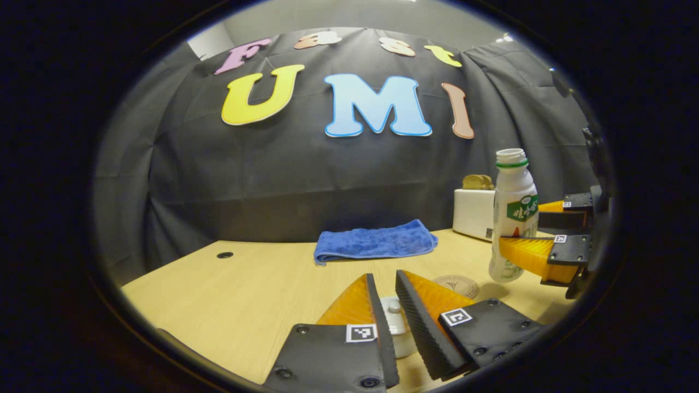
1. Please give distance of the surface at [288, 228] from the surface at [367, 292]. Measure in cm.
~51.9 cm
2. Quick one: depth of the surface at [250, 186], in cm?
The camera is 53.1 cm from the surface at [250, 186].
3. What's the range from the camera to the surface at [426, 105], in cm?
It's about 55.6 cm away.
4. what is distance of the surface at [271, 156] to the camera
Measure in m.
It's roughly 0.530 m from the lens.
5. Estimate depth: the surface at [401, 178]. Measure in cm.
I'd say 57.4 cm.
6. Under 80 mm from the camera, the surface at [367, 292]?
no
